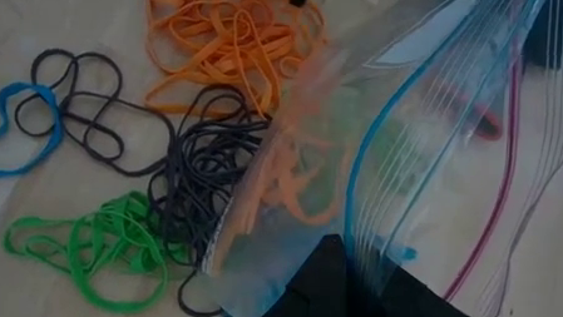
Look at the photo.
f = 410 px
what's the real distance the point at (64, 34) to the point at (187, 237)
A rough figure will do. approx. 15 centimeters
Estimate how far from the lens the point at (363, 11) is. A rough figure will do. approx. 35 centimeters
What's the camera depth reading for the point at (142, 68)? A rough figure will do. approx. 28 centimeters
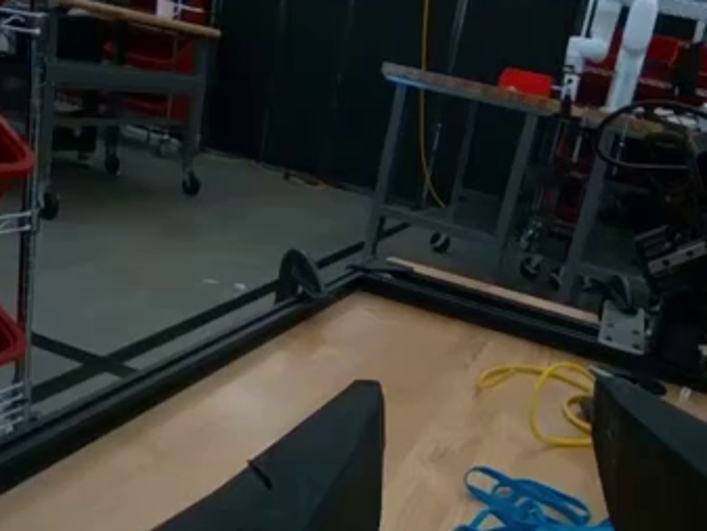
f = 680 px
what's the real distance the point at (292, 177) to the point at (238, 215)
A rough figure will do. approx. 126 centimeters
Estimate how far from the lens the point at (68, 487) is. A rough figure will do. approx. 39 centimeters
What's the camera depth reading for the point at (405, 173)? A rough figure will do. approx. 365 centimeters
